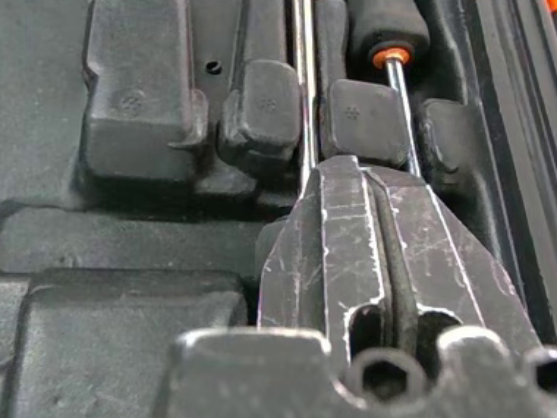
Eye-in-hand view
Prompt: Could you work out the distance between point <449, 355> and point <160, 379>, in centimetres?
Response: Roughly 5.6 cm.

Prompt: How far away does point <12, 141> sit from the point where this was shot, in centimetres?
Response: Roughly 12.2 cm.

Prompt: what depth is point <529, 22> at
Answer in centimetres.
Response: Roughly 13.6 cm.

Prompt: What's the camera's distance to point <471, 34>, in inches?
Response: Roughly 5.3 in.

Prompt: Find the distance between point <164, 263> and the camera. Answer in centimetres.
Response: Roughly 11.9 cm.

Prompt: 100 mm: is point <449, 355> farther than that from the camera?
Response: No.

